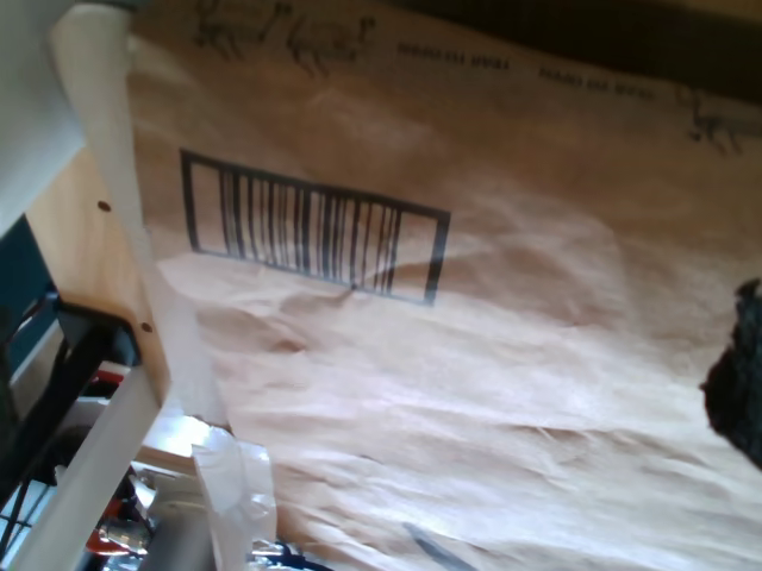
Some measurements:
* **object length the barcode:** 77 mm
